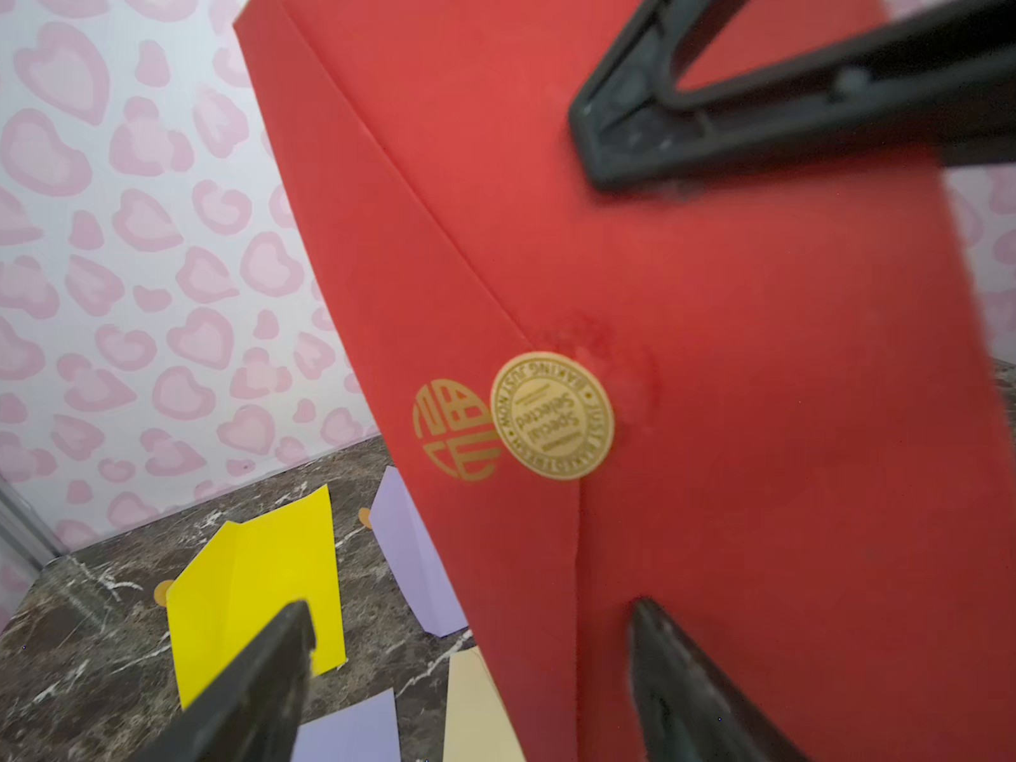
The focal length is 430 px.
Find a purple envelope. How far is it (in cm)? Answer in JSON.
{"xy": [401, 533], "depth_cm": 43.0}
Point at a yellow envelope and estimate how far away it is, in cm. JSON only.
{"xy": [266, 562], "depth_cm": 45.4}
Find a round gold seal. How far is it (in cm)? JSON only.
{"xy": [541, 374], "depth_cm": 8.1}
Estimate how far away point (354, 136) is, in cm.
10.0
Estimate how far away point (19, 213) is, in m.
0.42
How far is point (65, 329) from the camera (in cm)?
47.1
